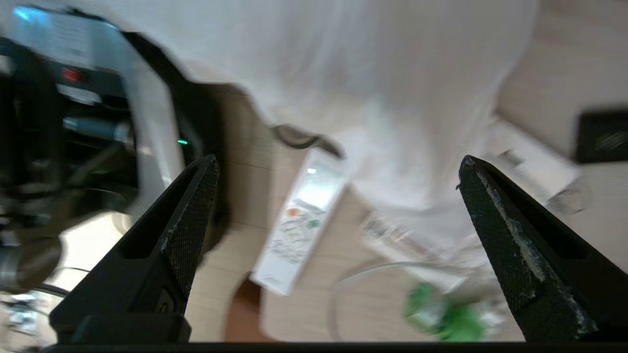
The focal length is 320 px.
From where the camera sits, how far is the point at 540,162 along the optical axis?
0.966 feet

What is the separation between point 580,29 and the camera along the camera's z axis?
0.267m
